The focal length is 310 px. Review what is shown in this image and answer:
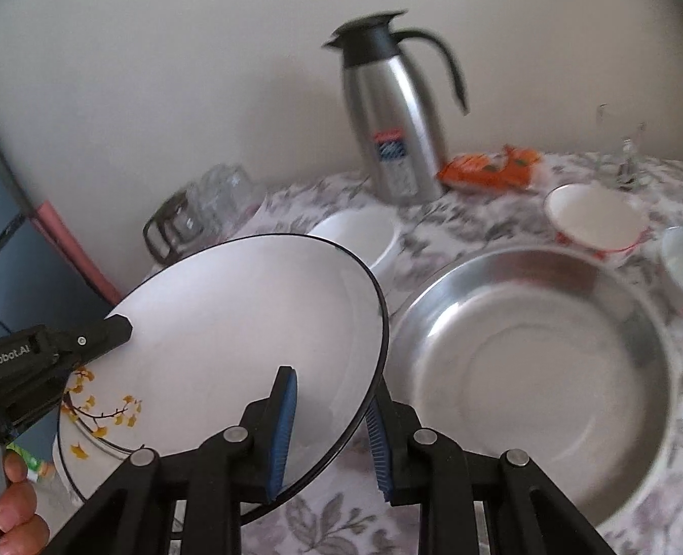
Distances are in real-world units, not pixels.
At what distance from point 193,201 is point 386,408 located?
1.875ft

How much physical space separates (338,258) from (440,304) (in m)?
0.111

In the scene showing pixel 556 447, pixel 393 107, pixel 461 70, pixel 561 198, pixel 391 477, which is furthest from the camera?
pixel 461 70

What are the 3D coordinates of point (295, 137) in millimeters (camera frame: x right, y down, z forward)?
(-90, -284, 578)

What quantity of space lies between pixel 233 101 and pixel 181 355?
0.567m

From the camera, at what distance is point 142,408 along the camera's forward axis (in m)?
0.136

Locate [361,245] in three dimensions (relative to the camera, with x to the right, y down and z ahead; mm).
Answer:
(24, -38, 373)

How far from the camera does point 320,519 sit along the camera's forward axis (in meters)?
0.189

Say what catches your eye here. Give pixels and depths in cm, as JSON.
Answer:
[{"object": "white plate", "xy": [239, 338], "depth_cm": 17.1}, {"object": "steel thermos", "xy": [396, 124], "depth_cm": 35.6}, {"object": "dark-handled jug", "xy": [199, 215], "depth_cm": 51.9}, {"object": "large steel basin", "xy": [533, 383], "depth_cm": 18.8}, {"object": "floral tablecloth", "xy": [331, 541], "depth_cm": 17.3}, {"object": "white bowl", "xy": [361, 235], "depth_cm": 36.6}]

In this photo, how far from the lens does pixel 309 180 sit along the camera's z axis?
2.036 feet

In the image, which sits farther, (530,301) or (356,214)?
(356,214)

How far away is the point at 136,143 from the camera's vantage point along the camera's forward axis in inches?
25.56

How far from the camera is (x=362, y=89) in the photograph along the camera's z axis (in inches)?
13.55

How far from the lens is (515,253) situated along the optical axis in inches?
9.04

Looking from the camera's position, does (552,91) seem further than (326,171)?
No

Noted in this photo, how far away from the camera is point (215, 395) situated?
0.148m

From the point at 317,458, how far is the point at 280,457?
0.79 inches

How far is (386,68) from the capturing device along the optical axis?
0.319 metres
